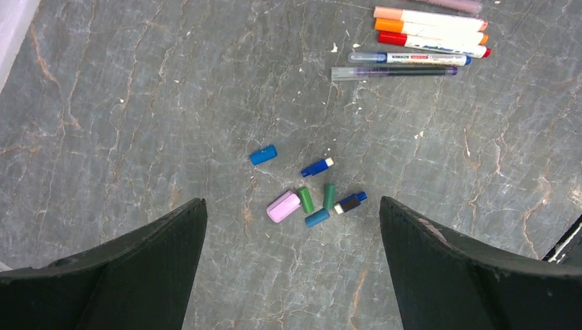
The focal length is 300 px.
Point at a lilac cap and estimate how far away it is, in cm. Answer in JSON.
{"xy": [283, 206], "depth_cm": 36.1}
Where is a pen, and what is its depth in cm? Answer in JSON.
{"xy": [342, 73], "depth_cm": 34.3}
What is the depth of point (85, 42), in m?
0.373
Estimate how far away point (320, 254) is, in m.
0.382
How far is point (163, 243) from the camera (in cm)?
10.0
